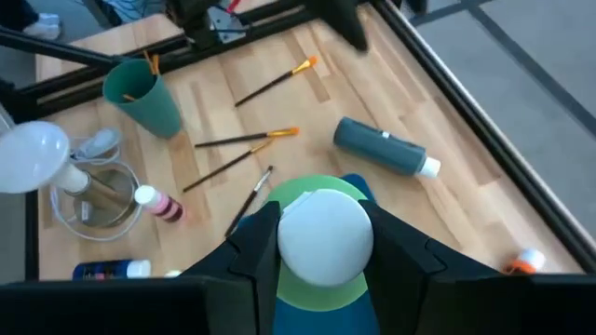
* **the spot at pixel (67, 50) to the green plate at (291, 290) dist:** 23.7 inches.
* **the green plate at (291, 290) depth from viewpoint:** 4.1 inches.
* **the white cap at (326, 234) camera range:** 3.3 inches.
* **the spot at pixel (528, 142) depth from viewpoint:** 55.3 inches.
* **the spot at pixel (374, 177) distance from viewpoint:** 19.0 inches.
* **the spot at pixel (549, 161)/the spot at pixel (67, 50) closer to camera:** The spot at pixel (67, 50).
